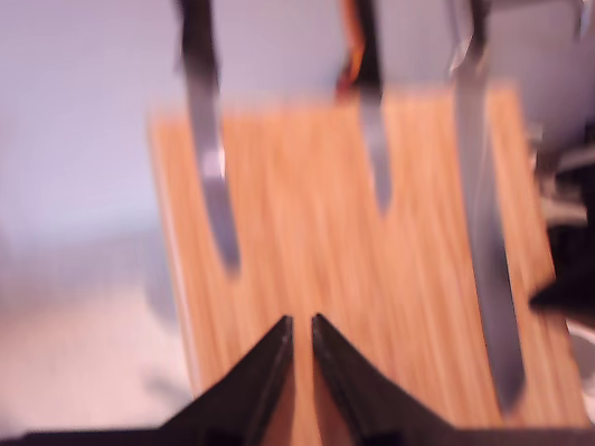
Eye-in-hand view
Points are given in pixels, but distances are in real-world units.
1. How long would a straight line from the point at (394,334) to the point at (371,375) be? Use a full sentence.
From the point at (394,334) to the point at (371,375) it is 10 inches.
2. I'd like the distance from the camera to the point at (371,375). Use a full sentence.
The point at (371,375) has a depth from the camera of 4 inches.
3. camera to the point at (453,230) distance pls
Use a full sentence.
The point at (453,230) appears at a camera distance of 14 inches.
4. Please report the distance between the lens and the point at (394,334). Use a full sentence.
The camera sees the point at (394,334) at a depth of 13 inches.
